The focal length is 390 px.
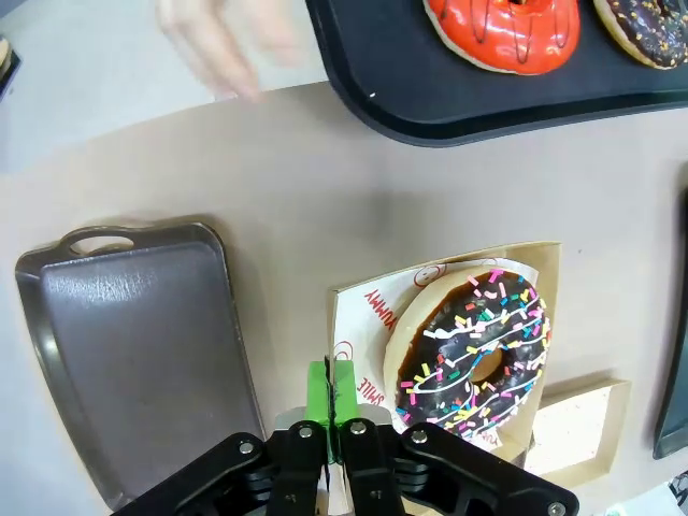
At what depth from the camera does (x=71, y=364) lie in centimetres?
38.2

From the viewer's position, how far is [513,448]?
194 mm

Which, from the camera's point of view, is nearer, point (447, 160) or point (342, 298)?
point (342, 298)

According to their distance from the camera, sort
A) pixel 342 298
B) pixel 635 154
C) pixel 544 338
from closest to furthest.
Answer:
pixel 342 298 → pixel 544 338 → pixel 635 154

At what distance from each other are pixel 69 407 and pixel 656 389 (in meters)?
0.749

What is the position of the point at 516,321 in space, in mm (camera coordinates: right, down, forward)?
(79, 27, 163)

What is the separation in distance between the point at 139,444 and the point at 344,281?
331 millimetres

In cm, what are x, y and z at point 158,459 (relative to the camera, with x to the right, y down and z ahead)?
(-22.9, 24.3, 40.1)

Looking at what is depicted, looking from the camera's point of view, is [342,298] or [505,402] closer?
[342,298]

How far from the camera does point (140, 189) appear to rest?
13.35 inches

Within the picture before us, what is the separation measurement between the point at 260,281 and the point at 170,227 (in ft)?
0.314

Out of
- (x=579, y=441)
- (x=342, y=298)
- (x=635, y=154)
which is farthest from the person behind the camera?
(x=579, y=441)

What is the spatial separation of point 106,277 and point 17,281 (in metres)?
0.134

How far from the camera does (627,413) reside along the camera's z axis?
36.8cm

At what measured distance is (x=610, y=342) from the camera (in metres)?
0.349

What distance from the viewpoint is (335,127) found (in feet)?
1.053

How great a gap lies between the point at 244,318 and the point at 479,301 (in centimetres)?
25.6

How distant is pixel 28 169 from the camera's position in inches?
13.39

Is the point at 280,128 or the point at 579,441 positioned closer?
the point at 280,128

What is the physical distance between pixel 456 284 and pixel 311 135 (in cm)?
21.8

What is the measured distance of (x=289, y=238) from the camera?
342 millimetres

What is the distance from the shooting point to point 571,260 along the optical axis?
13.15 inches

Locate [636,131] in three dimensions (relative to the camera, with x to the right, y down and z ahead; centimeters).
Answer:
(30.2, -13.6, 30.3)
